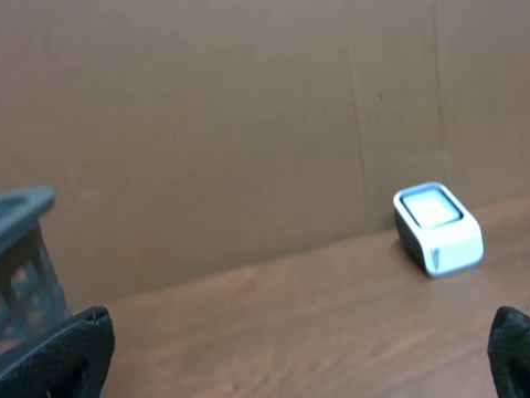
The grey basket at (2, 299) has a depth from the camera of 22 cm.
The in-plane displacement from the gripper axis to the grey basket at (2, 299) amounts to 18 cm to the left and 8 cm down.
